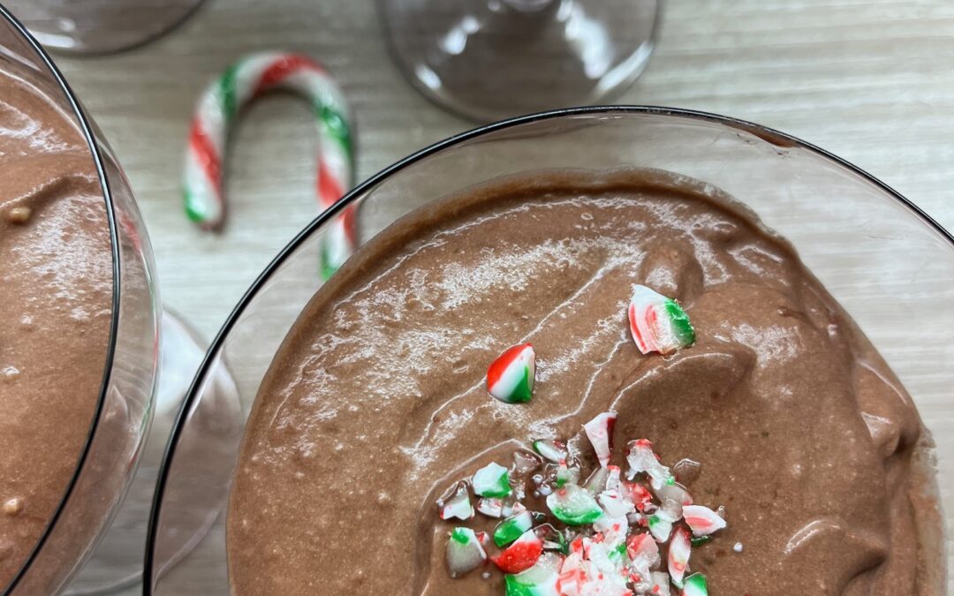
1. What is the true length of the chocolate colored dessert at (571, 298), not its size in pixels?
Roughly 0.080 m at its longest.
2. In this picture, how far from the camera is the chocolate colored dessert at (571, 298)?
0.164 m or so.
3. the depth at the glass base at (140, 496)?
Roughly 0.195 m from the viewpoint.
